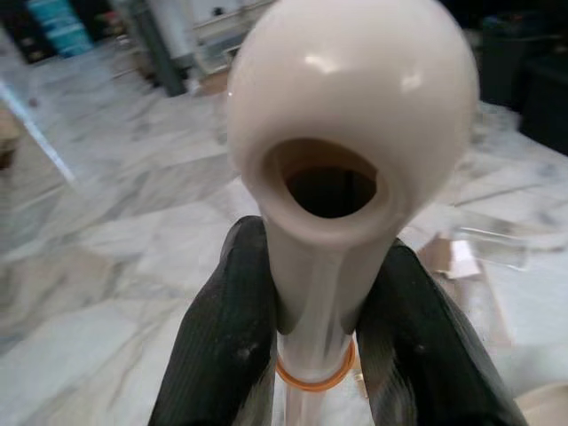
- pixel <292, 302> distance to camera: 7 cm
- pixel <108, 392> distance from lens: 87 cm
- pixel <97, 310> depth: 105 cm
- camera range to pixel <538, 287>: 86 cm
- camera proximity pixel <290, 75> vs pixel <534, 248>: Pixel <290, 75>
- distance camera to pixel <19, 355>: 99 cm
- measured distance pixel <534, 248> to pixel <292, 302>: 106 cm
